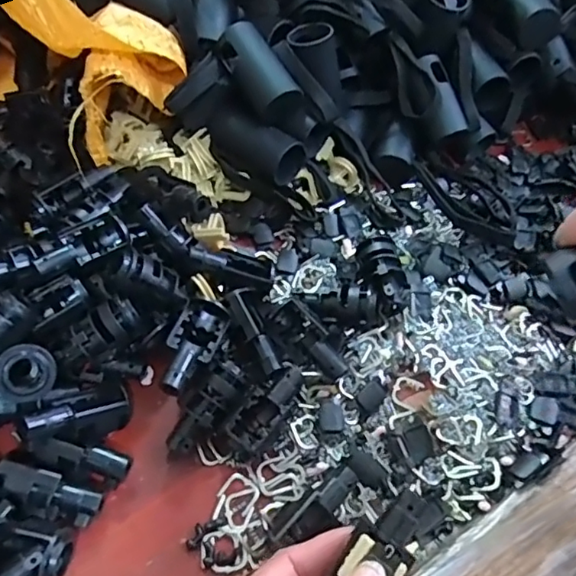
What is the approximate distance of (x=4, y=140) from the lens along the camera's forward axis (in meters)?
0.367

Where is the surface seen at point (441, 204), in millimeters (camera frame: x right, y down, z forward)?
(105, -57, 381)

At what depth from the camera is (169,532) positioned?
10.92 inches

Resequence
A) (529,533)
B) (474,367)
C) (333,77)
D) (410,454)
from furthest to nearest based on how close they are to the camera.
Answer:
(333,77)
(474,367)
(410,454)
(529,533)

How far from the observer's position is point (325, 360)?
1.009 feet

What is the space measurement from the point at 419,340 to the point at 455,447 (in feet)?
0.214

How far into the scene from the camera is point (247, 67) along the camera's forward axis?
13.92 inches

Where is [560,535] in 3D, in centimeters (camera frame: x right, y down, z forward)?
(13.3, 12.1, 27.3)

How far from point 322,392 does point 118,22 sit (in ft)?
0.835

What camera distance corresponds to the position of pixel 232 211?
0.389m

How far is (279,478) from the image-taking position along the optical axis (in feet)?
0.966

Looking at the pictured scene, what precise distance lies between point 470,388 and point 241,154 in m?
0.206

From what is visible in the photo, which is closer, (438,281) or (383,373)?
(383,373)

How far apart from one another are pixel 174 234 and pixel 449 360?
184 mm

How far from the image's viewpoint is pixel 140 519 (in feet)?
0.925

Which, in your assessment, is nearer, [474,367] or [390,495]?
[390,495]

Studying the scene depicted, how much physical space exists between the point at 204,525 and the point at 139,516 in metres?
0.034

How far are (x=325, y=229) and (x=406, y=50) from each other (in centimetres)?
14.3

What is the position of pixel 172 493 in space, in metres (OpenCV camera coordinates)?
(-0.060, 0.106, 0.288)

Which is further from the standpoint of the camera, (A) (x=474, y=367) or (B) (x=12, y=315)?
(A) (x=474, y=367)

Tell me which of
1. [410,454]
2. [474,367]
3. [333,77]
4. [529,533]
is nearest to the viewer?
[529,533]

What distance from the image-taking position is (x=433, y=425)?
1.033 ft

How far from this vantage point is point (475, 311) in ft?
1.157
